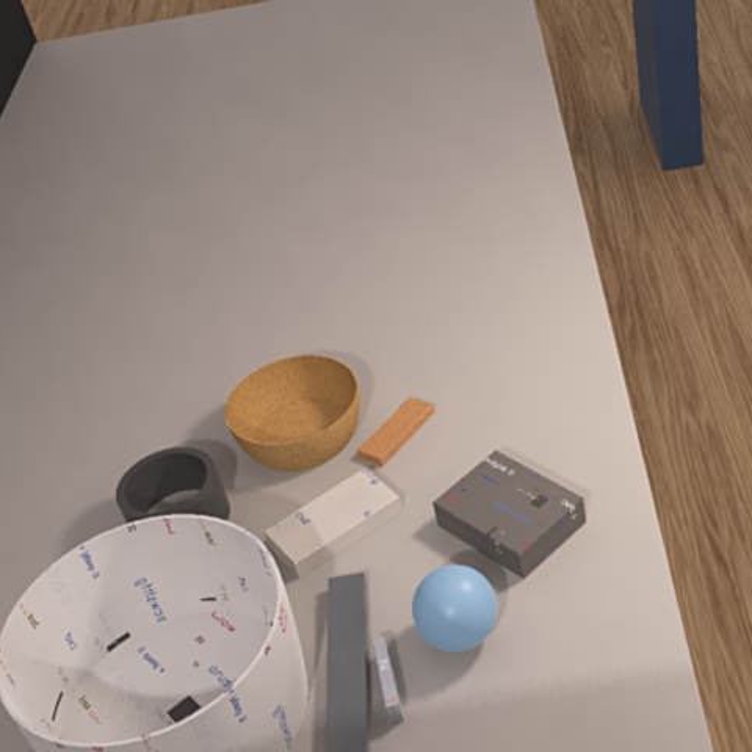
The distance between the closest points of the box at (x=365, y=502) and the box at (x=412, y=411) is 2.0 centimeters.
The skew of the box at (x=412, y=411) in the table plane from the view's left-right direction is 52°.
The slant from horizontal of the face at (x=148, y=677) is 0°.
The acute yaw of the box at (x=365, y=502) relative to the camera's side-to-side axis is 35°.
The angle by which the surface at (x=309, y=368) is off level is 80°.
